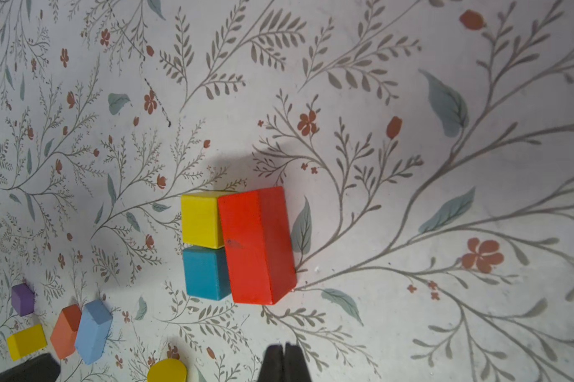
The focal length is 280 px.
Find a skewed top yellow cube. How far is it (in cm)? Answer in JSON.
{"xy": [202, 234], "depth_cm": 17.1}
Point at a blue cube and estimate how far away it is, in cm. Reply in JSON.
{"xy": [205, 262], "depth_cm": 17.3}
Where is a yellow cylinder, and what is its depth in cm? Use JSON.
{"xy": [169, 371], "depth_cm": 23.0}
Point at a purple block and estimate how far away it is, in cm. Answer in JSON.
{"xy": [21, 291], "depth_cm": 38.0}
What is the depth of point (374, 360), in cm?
15.8
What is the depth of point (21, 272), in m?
0.400
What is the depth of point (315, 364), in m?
0.177
